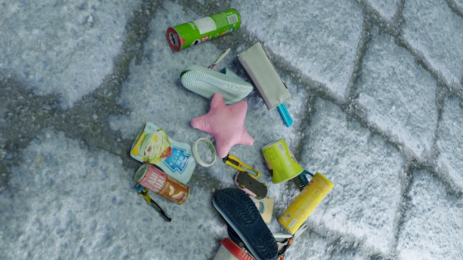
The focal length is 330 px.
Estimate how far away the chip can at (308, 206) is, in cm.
109.4
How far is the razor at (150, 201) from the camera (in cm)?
89.0
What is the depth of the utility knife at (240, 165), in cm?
105.4
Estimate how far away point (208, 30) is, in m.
0.96
